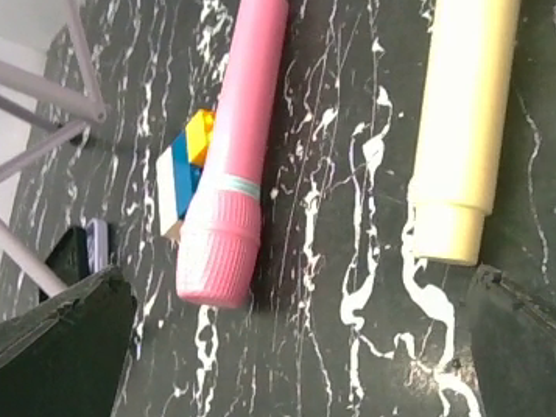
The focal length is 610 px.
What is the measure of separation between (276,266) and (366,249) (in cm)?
6.9

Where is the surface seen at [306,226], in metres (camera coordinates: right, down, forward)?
(0.015, 0.010, 0.329)

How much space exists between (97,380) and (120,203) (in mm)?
435

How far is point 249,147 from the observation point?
0.354m

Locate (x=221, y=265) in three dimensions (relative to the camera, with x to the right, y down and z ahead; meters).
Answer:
(-0.029, 0.030, 0.325)

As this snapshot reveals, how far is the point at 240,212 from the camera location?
13.21 inches

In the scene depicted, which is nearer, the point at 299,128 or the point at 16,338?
the point at 16,338

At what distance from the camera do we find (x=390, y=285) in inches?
10.61

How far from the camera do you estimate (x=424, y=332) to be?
0.248 metres

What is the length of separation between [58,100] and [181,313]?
0.228 metres

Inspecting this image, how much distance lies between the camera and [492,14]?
229 mm

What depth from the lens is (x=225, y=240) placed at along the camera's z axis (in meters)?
0.328

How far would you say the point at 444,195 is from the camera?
22.3 cm

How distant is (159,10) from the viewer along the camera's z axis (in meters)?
0.610

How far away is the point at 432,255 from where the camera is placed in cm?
22.5

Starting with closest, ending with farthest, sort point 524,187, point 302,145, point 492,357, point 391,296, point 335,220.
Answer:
1. point 492,357
2. point 524,187
3. point 391,296
4. point 335,220
5. point 302,145

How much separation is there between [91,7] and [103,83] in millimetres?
202

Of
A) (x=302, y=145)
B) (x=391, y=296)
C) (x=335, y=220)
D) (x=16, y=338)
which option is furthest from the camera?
(x=302, y=145)

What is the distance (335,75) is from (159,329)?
0.213 m

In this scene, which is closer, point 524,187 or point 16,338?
point 16,338

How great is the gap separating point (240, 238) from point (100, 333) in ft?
0.669

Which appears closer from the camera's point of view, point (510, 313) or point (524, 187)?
point (510, 313)

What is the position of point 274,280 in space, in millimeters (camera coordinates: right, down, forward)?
(-1, 40, 338)
